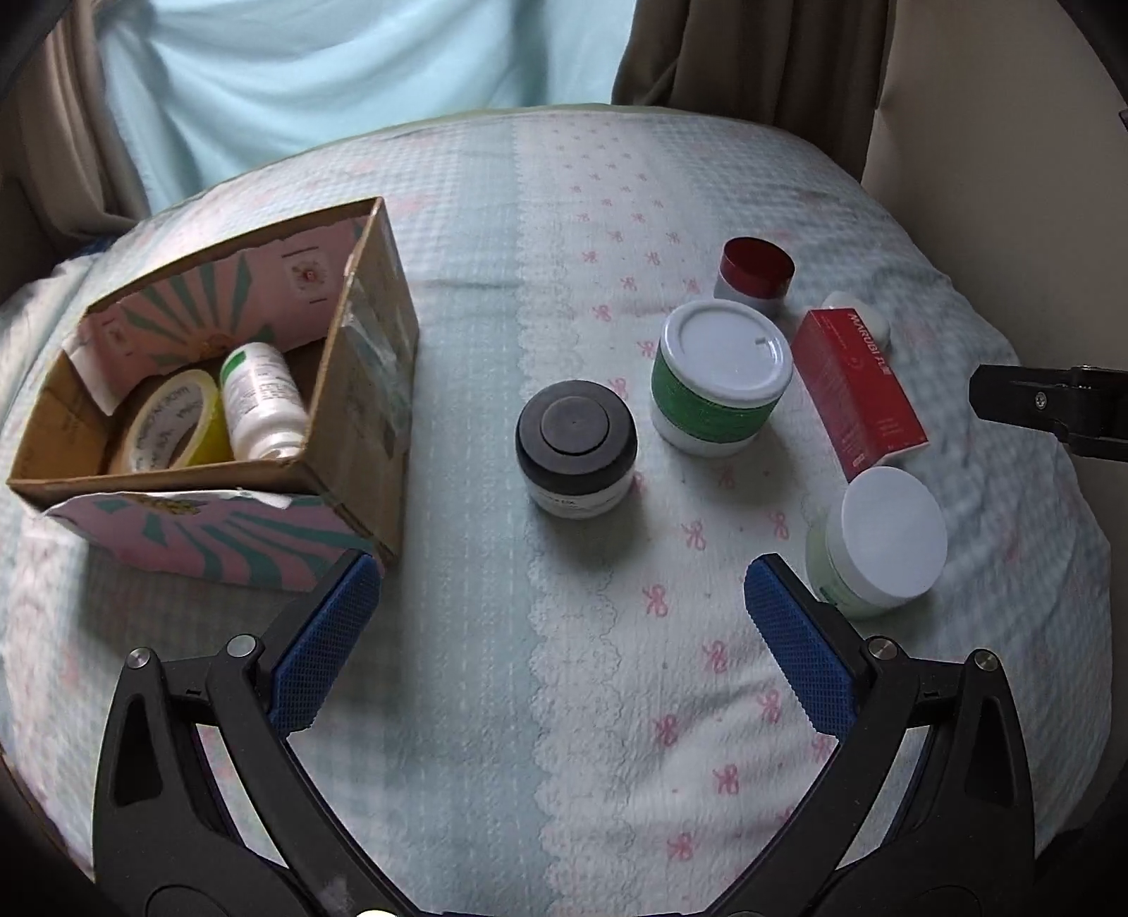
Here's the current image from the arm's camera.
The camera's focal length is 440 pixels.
To end up at the cardboard box at 315,284, should the black-lidded jar be nudged left or right?
[A] right [B] left
B
Based on the image, is the black-lidded jar more than 2 centimetres across?
[A] No [B] Yes
B
Which side of the red carton at 859,399 is the cardboard box at 315,284 on in the image, left or right?
[A] left [B] right
A
Does the cardboard box at 315,284 need to move down or up in the image so that it reaches the black-lidded jar?
[A] down [B] up
A
